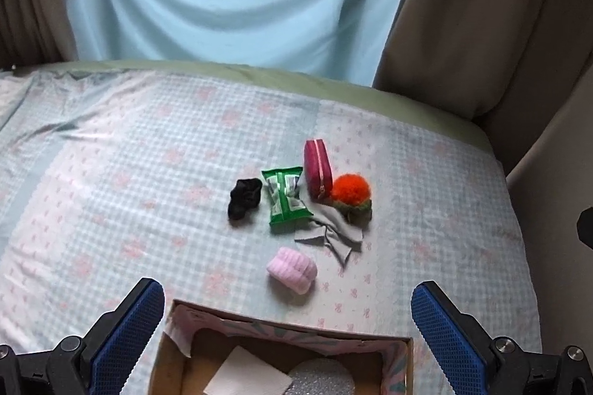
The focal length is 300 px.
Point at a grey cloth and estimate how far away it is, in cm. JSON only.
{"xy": [327, 226], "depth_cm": 51.8}
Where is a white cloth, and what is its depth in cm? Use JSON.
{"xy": [247, 388], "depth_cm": 35.4}
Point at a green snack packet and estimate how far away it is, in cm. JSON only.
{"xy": [287, 206], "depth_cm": 50.6}
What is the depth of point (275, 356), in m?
0.388
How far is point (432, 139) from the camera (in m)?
0.685
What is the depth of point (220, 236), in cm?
49.6
